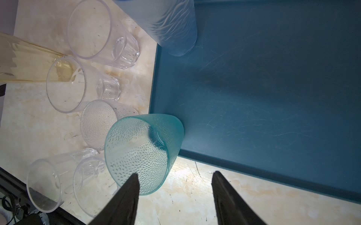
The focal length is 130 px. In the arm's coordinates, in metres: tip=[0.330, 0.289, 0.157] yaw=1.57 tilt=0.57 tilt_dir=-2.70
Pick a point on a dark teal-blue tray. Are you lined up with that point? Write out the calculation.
Dark teal-blue tray: at (273, 87)
Spot straight below the gripper: (197, 142)
Gap right in the image: about 0.121 m
Gap up in the image: about 0.087 m
Image right, in the arm's axes = (cos(yaw), sin(yaw)) = (cos(1.57), sin(1.57)) = (0.001, 1.000)
Image up, in the arm's axes = (-sin(yaw), cos(yaw)) = (-1.000, 0.001)
Move = gap right * image right + gap up * image up = 0.121 * (0.001, 1.000) + 0.087 * (-1.000, 0.001) = (-0.087, 0.121) m
Goal = tip + move = (0.330, 0.289) + (-0.087, 0.121) = (0.243, 0.410) m
Length of the move = sqrt((-0.087)^2 + 0.121^2) = 0.149 m
Lined up (within 0.02 m)? 0.149 >= 0.02, so no
